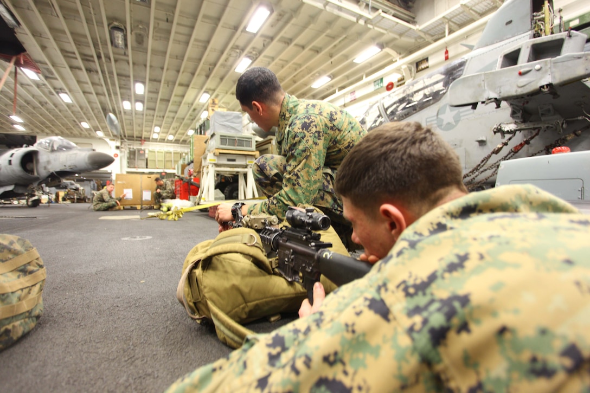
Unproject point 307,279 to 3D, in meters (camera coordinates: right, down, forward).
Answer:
(0.05, 0.32, 1.05)

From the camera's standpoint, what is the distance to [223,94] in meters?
10.1

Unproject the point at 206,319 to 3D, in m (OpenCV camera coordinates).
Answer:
(-0.38, 0.53, 1.18)

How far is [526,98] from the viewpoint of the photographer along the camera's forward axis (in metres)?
1.72

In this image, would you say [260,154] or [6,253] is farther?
[260,154]

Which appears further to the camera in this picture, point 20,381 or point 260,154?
point 260,154

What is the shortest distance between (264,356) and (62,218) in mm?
6750

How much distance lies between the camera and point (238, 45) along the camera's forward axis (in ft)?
23.3

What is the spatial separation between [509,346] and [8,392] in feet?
3.99

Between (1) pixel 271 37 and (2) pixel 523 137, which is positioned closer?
(2) pixel 523 137

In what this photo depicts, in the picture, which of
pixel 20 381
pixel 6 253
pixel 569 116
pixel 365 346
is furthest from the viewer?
pixel 569 116

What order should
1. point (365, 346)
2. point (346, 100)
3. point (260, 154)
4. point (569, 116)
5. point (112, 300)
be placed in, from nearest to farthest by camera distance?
point (365, 346)
point (112, 300)
point (569, 116)
point (260, 154)
point (346, 100)

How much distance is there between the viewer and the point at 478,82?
5.72 ft

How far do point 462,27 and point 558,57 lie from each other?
508 cm

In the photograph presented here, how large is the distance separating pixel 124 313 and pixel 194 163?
19.3 feet

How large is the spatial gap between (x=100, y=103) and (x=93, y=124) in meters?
4.09

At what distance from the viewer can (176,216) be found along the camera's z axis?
225 inches

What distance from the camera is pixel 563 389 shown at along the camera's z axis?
0.81ft

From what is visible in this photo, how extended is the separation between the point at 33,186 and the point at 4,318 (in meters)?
9.17

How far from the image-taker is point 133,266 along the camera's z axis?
6.64 ft

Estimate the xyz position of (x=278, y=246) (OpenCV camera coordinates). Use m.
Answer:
(-0.07, 0.23, 1.22)

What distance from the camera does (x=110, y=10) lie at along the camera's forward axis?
5.70 meters

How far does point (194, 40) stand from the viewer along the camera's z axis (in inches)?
275
